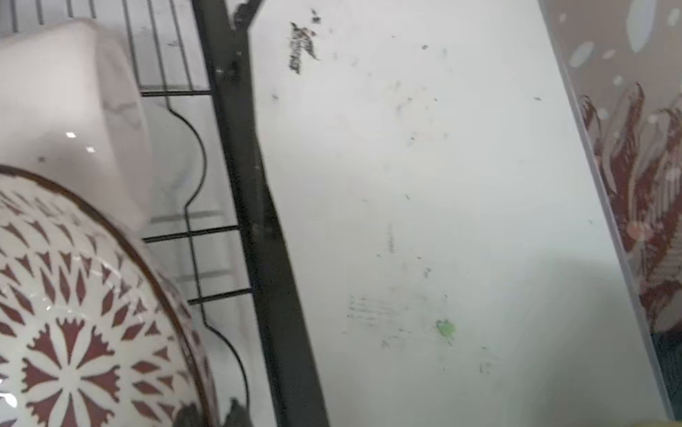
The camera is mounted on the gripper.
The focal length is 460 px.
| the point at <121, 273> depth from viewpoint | 11.6 centimetres |
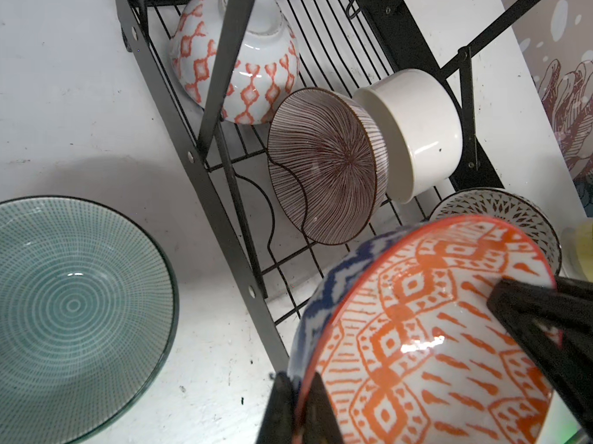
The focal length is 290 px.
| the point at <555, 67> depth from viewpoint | 56.5 centimetres |
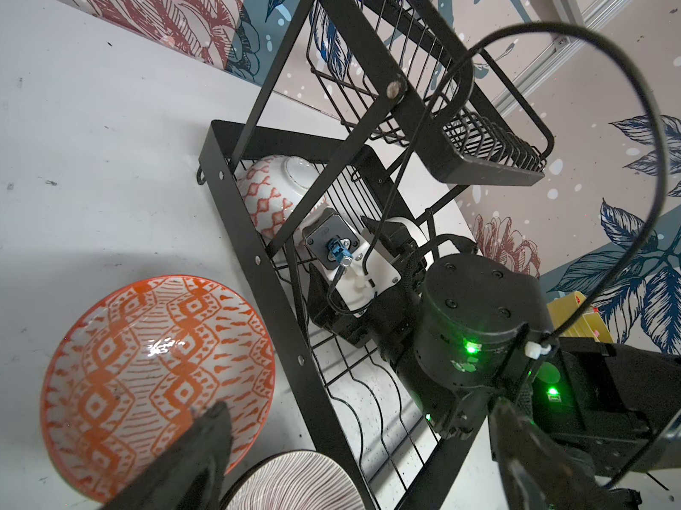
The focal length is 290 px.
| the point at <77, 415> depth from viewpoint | 16.5 centimetres |
